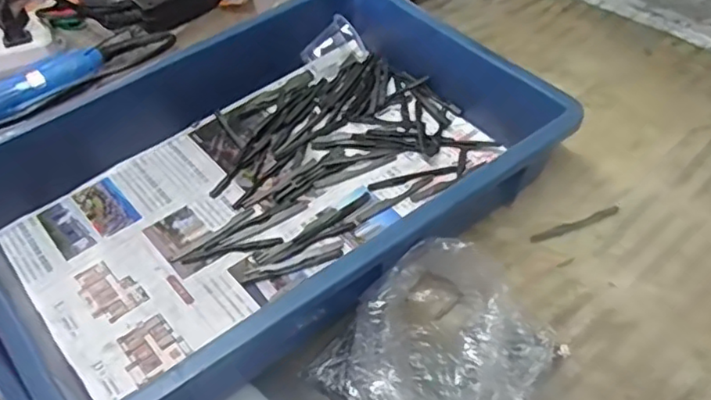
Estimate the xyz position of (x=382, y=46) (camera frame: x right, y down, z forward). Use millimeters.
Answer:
(29, -161, 661)

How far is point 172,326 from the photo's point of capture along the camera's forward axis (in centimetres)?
44.3

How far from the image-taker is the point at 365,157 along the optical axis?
55.8 cm

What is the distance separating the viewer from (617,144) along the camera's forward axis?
22.42 inches

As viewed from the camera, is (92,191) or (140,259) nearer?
(140,259)

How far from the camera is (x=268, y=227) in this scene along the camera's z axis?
506 millimetres

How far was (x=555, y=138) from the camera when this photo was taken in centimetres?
47.1

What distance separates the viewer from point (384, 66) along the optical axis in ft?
2.059

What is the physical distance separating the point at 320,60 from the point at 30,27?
12.45 inches

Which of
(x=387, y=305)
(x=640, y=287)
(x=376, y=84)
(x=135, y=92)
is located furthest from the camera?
(x=376, y=84)

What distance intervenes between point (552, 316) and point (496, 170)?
117 mm

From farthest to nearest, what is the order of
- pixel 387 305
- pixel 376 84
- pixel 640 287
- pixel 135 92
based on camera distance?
1. pixel 376 84
2. pixel 135 92
3. pixel 640 287
4. pixel 387 305

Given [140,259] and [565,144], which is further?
[565,144]

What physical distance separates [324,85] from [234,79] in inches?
3.53

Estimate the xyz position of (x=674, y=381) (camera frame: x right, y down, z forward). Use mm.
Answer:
(217, 124, 417)

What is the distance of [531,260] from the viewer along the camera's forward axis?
0.487 metres

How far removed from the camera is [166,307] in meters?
0.453

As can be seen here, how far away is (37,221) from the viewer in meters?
0.523

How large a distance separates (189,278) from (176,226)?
2.31 inches

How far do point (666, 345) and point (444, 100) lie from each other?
29.4 cm

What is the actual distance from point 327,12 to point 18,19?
1.060 ft

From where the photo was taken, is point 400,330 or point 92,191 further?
point 92,191

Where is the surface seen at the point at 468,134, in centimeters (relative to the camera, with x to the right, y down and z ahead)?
(10.5, -6.0, 58.0)
